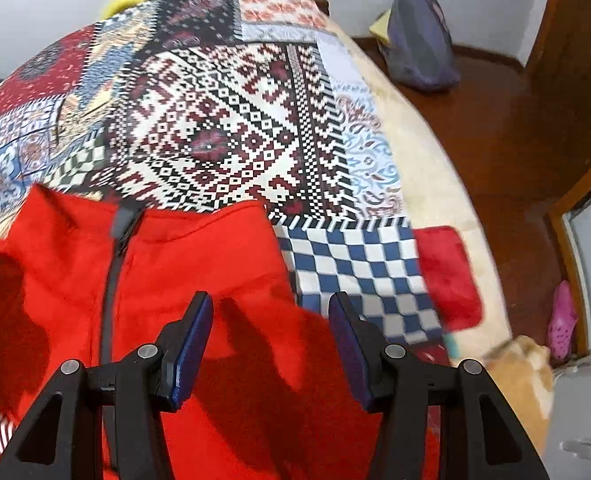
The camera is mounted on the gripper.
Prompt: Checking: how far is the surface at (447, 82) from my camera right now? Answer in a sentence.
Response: The surface at (447, 82) appears at a camera distance of 85.5 centimeters.

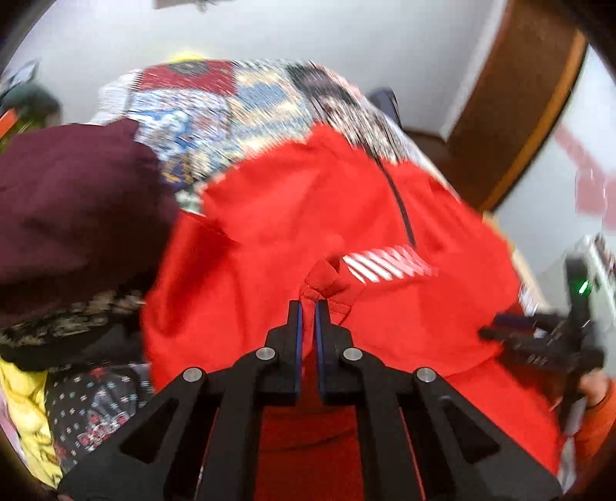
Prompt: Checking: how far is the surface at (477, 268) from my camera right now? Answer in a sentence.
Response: The surface at (477, 268) appears at a camera distance of 26.5 centimeters.

